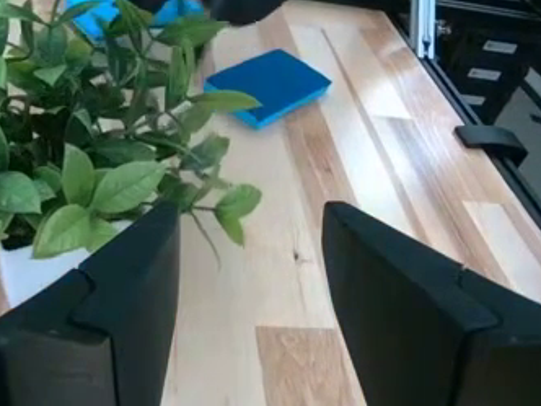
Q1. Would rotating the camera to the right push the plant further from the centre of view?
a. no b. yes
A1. b.

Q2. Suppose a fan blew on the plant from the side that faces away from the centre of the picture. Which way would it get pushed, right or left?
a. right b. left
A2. a.

